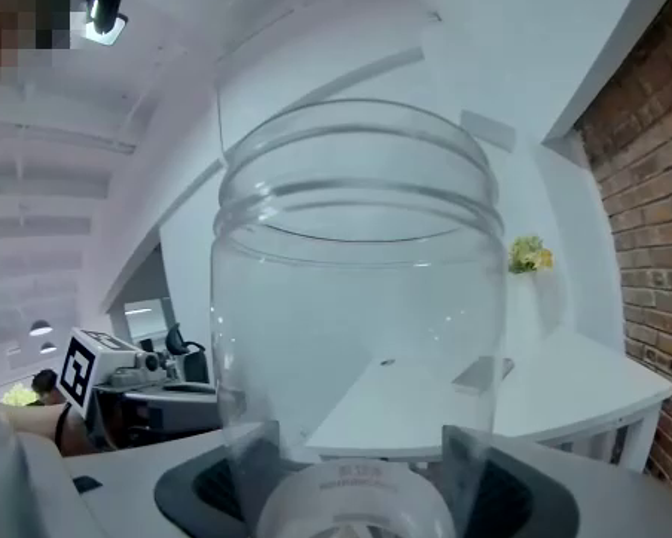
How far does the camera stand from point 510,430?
10.23 inches

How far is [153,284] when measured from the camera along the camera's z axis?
241.6 cm

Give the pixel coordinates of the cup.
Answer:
(357, 360)

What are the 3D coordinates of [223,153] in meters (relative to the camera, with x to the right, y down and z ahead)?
(-0.718, -0.751, 1.348)

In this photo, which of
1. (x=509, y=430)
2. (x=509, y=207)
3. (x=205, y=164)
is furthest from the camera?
(x=205, y=164)

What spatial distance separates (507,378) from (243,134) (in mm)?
1710

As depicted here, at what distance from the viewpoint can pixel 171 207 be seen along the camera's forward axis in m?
1.677

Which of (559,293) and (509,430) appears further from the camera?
(559,293)

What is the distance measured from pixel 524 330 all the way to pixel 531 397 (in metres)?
0.386

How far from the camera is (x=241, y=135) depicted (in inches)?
50.48

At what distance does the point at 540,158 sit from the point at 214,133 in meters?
1.789

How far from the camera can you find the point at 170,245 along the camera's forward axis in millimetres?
1745

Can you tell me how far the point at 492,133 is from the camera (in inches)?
27.54

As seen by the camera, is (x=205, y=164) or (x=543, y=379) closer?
(x=543, y=379)

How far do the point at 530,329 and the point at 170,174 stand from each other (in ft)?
8.346

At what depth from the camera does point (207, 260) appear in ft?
4.895

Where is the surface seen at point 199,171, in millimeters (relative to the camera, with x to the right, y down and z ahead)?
(-956, -707, 1466)

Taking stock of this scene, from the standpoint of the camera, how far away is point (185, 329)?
5.497ft
